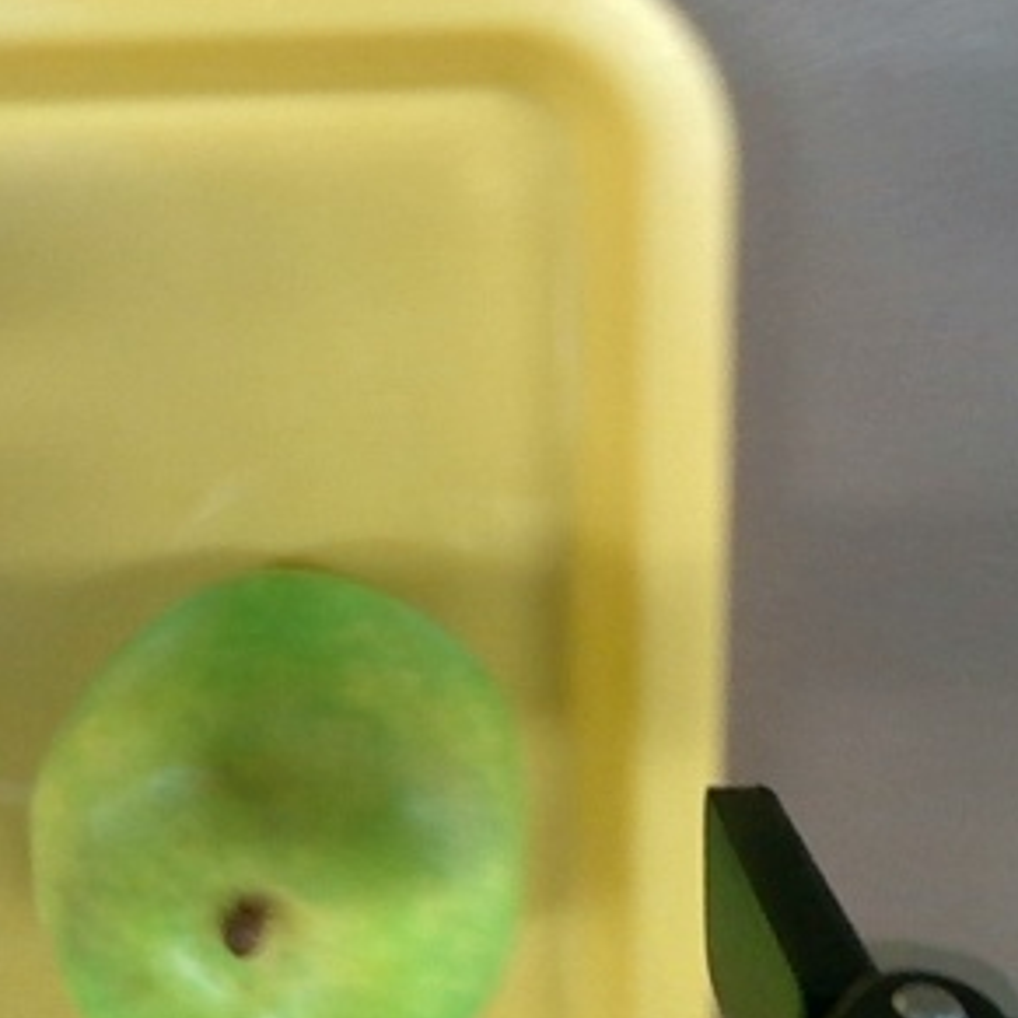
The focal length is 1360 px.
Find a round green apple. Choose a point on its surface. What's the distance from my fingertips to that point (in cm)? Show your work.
Where the fingertips would meet: at (307, 816), depth ≈ 16.4 cm
Round green apple: at (274, 806), depth ≈ 19.8 cm
Forward = object depth − fingertip depth = 19.8 − 16.4 = 3.4 cm
Right of the fingertips ≈ -0.7 cm
Down from the fingertips ≈ 1.1 cm
Total distance = √(forward² + right² + down²) = √(3.4² + (-0.7)² + 1.1²) = 3.6 cm
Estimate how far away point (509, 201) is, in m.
0.243
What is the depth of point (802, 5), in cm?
23.7
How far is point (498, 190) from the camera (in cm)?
24.3
